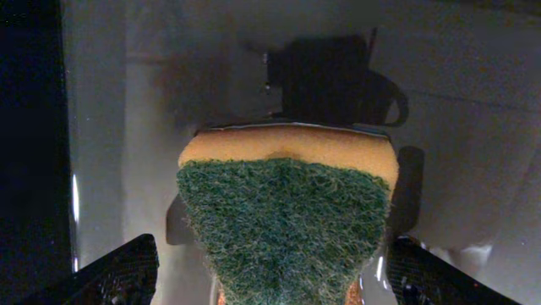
Query: The point at <521, 209> — depth?
a. 0.083 metres
b. 0.046 metres
Result: a
Query: Is the distance from the camera to the point at <341, 21> smaller than the distance from the camera to the point at <139, 192>?
a. No
b. Yes
Result: b
Query: Who is nearer to the camera, the point at <98, 239> or the point at <253, 72>?
a. the point at <253, 72>
b. the point at <98, 239>
Result: a
Query: So how far away from us is the point at <478, 55> in this picture?
a. 0.321 metres
b. 0.073 metres
c. 0.035 metres
d. 0.154 metres
Result: b
Query: Find the distance between the point at <460, 240> and the camera.
a. 0.089 metres
b. 0.177 metres
Result: a
